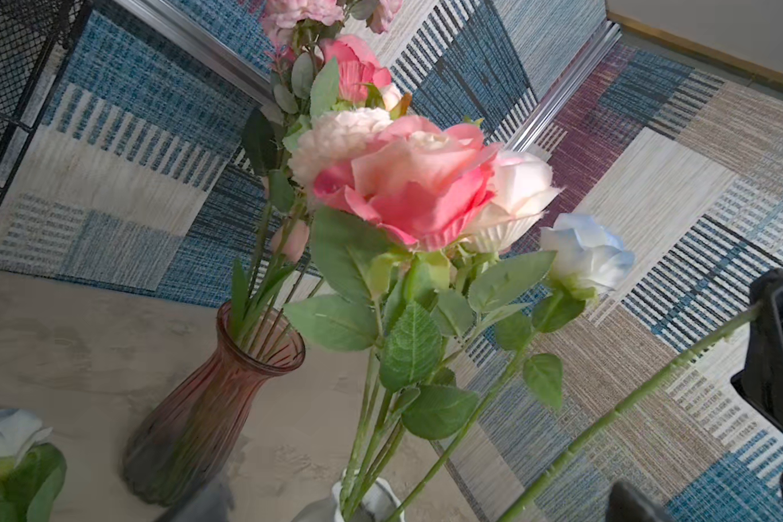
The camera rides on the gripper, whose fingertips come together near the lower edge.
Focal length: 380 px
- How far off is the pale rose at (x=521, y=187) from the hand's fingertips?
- About 15.1 centimeters
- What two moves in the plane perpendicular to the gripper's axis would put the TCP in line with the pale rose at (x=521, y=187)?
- Right by 5.6 centimeters, up by 4.0 centimeters
